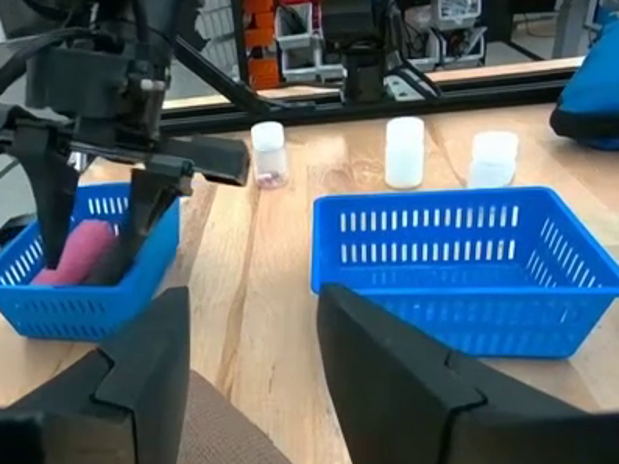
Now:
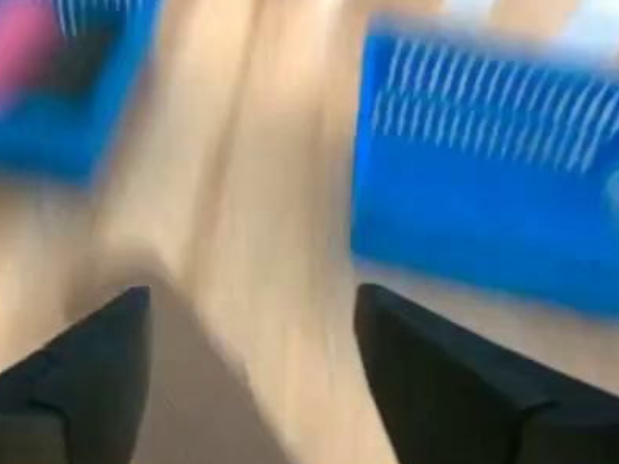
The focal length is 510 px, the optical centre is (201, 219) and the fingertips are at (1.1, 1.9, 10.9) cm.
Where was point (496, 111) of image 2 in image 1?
[423, 234]
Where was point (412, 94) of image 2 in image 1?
[359, 235]
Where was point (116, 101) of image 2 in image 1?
[156, 279]
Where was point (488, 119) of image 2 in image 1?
[418, 240]
